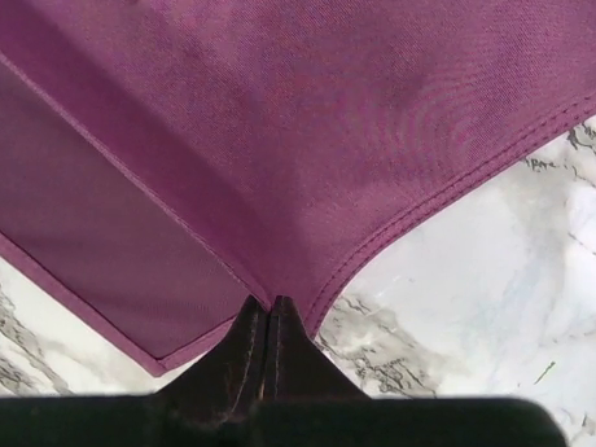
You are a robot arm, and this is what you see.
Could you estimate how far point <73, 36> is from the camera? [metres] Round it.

0.15 metres

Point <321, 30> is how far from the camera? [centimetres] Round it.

14 centimetres

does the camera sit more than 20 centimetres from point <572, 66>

no

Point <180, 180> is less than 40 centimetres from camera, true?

yes

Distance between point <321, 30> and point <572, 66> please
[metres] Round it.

0.07 metres

